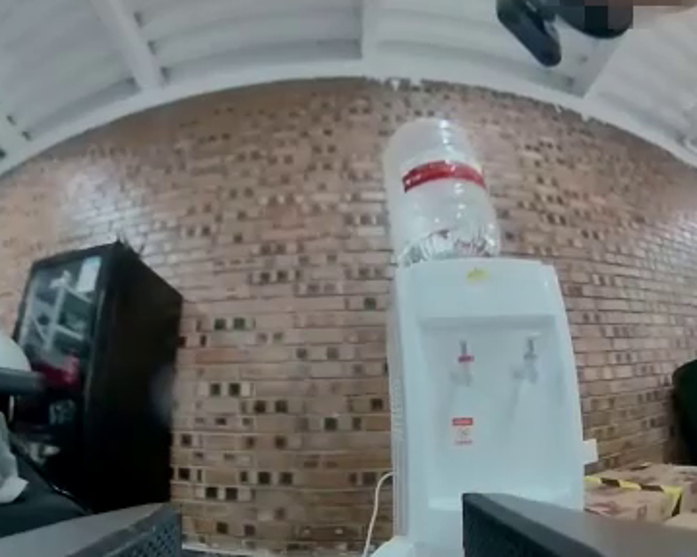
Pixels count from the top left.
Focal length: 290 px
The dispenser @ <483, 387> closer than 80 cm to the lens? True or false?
true

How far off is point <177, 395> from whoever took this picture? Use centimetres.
Maybe 88.0 cm.

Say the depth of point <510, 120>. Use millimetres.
Around 1594 mm.

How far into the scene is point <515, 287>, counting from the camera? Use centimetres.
46.9 cm or so.

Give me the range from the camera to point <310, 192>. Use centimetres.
Its depth is about 127.2 cm.

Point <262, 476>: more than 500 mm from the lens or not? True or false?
true

